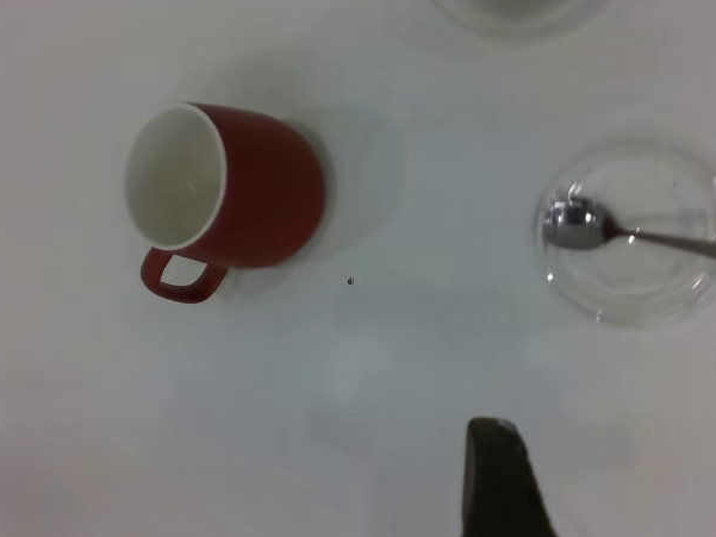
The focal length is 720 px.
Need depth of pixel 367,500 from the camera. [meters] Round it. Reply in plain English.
Estimated at 0.41 m.

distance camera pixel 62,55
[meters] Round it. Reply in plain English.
Somewhere near 0.58 m.

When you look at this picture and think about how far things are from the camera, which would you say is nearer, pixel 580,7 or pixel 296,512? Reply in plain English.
Pixel 580,7 is closer.

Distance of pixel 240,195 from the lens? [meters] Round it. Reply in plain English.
Roughly 0.37 m from the viewpoint.

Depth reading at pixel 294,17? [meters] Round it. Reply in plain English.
It's roughly 0.46 m from the lens.

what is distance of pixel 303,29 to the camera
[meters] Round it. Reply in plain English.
The depth is 0.45 m.

